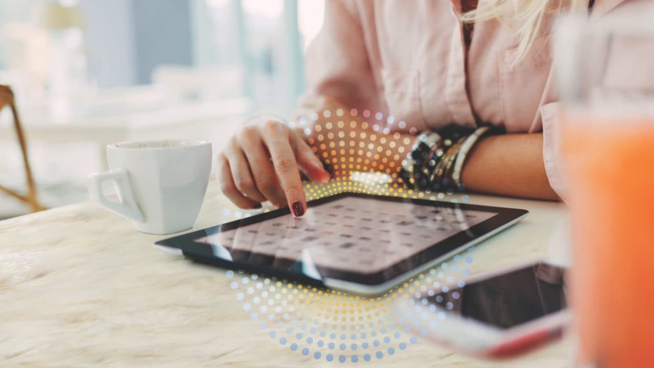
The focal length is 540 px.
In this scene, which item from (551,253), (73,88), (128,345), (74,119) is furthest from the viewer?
(73,88)

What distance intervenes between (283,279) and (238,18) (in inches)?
176

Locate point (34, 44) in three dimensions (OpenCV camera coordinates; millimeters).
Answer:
(-2434, -1163, 4513)

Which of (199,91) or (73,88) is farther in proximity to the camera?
(199,91)

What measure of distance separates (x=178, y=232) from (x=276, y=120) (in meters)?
0.23

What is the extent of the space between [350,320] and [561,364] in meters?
0.12

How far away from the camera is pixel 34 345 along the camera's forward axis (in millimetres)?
303

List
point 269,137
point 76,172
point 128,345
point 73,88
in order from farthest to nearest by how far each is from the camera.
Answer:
1. point 76,172
2. point 73,88
3. point 269,137
4. point 128,345

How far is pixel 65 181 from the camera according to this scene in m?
3.38

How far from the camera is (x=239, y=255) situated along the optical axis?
0.41 m

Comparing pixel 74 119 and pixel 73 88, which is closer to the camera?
pixel 74 119

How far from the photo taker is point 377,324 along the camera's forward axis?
1.03ft

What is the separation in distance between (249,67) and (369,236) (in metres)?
4.31

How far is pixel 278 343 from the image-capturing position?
30 cm

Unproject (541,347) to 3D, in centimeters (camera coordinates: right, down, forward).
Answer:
(9, 7, 23)

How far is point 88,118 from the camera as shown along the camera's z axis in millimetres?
2353

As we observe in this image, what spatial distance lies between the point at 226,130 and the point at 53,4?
1.58 metres

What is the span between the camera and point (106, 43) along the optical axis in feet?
15.9

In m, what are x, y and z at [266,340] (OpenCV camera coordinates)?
(-0.03, 0.09, 0.30)

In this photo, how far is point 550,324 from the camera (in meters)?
0.24

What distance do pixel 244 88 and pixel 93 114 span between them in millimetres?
2216

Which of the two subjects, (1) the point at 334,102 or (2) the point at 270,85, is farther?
(2) the point at 270,85

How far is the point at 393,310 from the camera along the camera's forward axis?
33 cm
